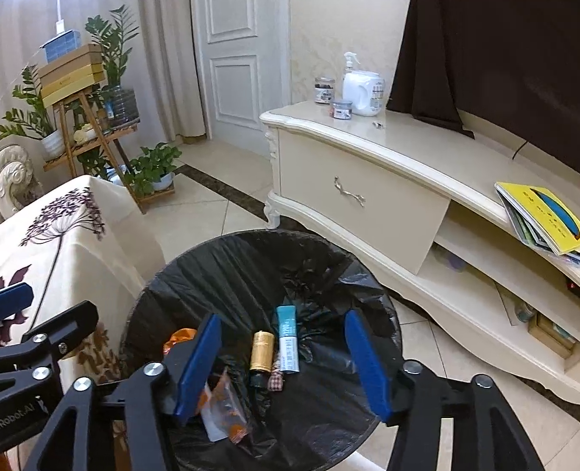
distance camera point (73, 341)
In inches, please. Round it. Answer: I'd say 3 inches.
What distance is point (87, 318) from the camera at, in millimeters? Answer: Maybe 101 millimeters.
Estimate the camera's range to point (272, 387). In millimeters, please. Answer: 247 millimeters.
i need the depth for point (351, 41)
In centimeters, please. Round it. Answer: Its depth is about 95 centimeters.
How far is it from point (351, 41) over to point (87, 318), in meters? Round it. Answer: Around 1.35 meters.
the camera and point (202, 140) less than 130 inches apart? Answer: Yes.
